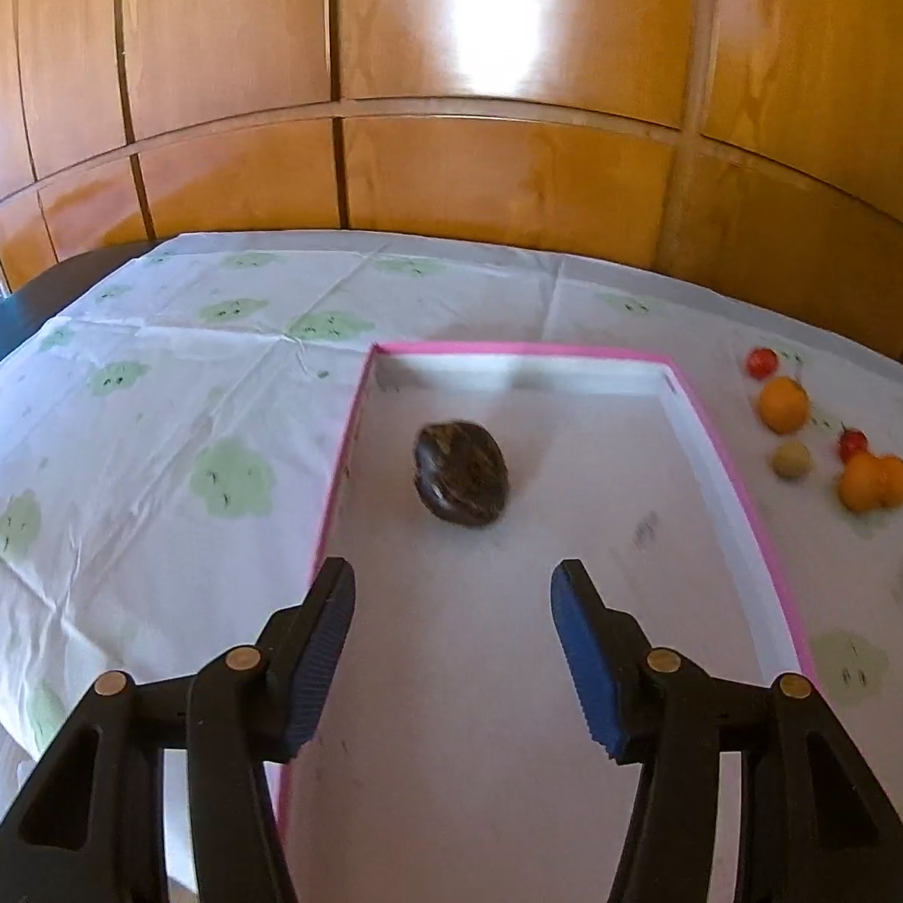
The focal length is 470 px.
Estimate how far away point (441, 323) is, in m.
0.340
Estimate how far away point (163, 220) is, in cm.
56.8
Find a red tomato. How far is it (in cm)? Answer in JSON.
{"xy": [760, 362], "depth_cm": 30.7}
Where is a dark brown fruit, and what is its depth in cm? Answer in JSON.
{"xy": [461, 461], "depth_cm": 19.0}
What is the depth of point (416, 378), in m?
0.276
